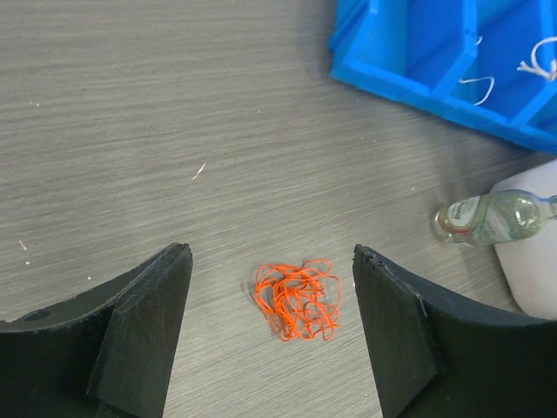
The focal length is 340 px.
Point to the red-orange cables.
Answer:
[297,300]

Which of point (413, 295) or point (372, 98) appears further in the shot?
point (372, 98)

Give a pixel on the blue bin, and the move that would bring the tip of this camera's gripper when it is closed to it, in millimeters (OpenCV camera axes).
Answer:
(409, 52), offset (207, -266, 382)

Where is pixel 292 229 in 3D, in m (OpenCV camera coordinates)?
(0.017, 0.023, 0.422)

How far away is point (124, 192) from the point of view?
0.362 metres

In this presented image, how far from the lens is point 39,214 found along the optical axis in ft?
1.086

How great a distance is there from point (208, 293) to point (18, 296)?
17.5cm

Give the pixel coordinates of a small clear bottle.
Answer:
[486, 216]

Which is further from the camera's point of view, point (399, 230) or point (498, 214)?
point (399, 230)

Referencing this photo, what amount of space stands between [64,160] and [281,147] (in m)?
0.242

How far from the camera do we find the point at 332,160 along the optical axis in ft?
1.508

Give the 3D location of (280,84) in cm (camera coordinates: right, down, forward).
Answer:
(0.2, -16.8, 45.2)

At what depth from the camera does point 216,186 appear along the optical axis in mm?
397

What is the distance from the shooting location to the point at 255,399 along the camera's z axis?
1.218 feet

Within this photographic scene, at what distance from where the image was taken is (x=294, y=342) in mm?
398

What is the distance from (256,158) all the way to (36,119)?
234 millimetres

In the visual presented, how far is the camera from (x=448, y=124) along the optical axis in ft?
1.799

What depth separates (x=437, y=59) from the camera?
1.542ft

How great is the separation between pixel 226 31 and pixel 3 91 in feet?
0.839

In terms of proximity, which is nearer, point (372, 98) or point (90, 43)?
point (90, 43)
